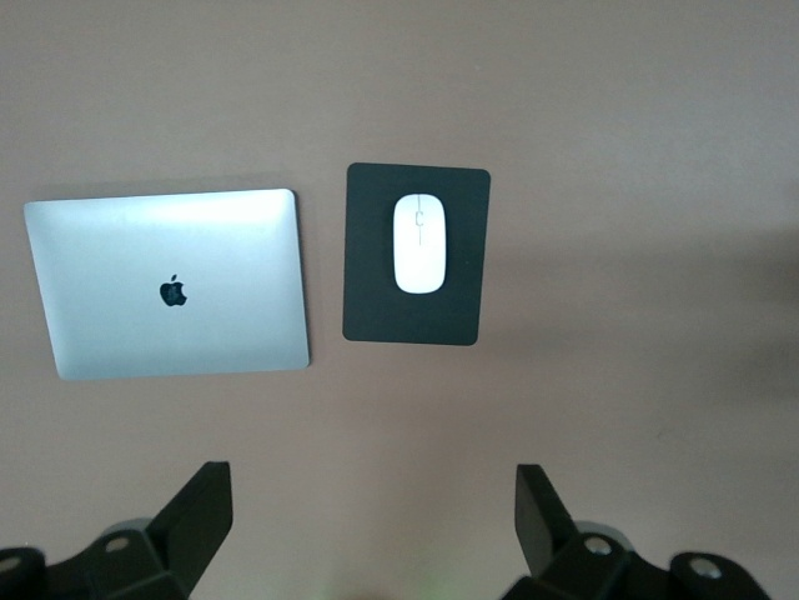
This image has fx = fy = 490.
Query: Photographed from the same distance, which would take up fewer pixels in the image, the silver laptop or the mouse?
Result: the mouse
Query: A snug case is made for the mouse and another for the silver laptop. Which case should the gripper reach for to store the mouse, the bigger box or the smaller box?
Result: the smaller box
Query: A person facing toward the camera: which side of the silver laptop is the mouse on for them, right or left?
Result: left
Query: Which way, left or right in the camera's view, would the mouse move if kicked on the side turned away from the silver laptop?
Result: left
